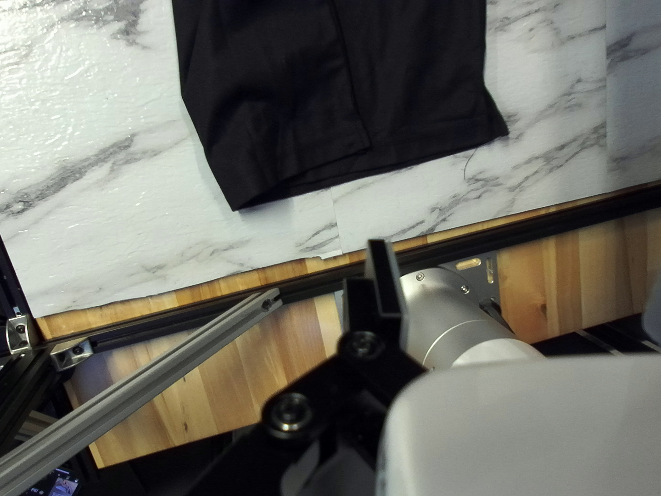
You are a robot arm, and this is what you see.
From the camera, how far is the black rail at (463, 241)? 524 mm
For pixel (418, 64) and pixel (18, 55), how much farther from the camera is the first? 66 mm
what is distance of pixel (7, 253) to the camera 438 mm
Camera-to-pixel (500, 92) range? 492 mm
